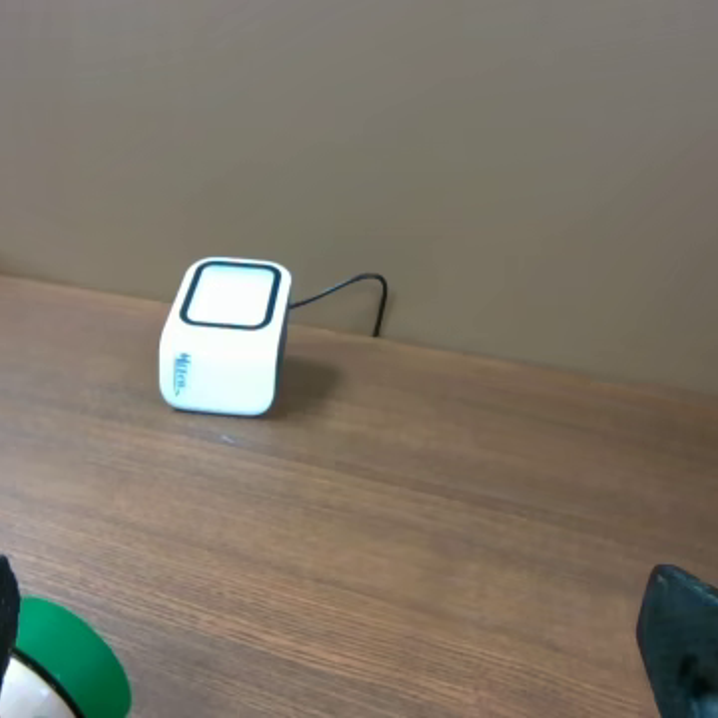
[request] By how much, and which way, is the white scanner at pixel (222,346) off to the side of the gripper, in cm? No need to be exact.
[reply] 8 cm left
[request] what correction lines the end effector up with the green lid at pixel (62,647)? horizontal and vertical
Answer in cm. No need to be exact.
[reply] 10 cm left / 12 cm down
[request] For this image, determine the depth of the green lid at pixel (62,647). Answer in cm. No need to be exact.
[reply] 23 cm
